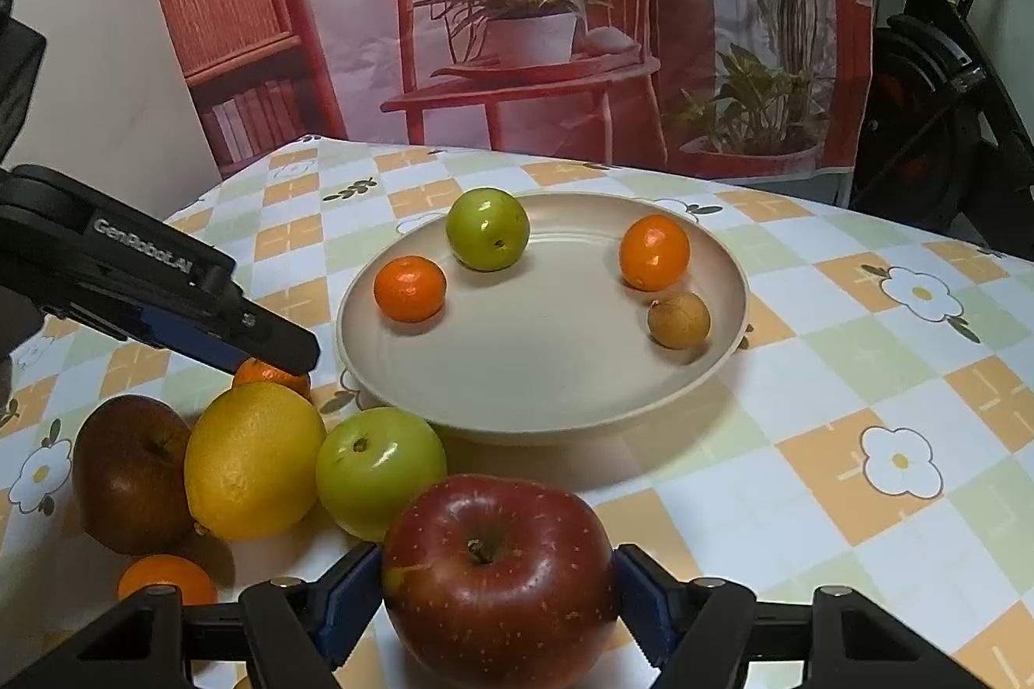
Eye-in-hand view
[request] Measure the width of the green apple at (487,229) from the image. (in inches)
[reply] Something like 1.8 inches.
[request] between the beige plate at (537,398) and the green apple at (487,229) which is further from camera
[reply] It would be the green apple.
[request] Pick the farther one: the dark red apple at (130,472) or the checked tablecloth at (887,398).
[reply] The checked tablecloth sits farther back.
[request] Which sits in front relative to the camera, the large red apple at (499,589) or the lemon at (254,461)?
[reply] The large red apple sits closer.
